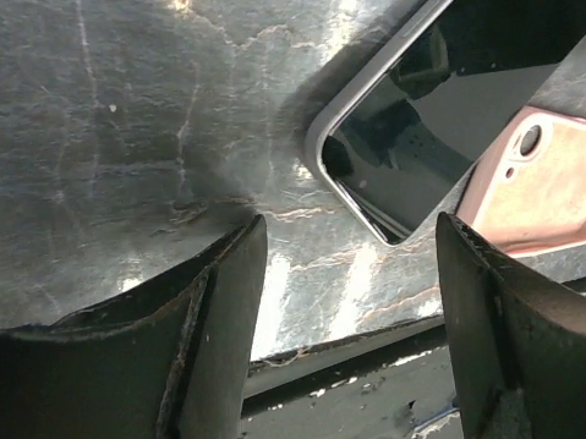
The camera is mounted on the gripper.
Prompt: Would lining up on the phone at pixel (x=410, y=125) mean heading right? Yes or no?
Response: Yes

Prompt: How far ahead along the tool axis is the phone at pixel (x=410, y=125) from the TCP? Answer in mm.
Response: 32 millimetres

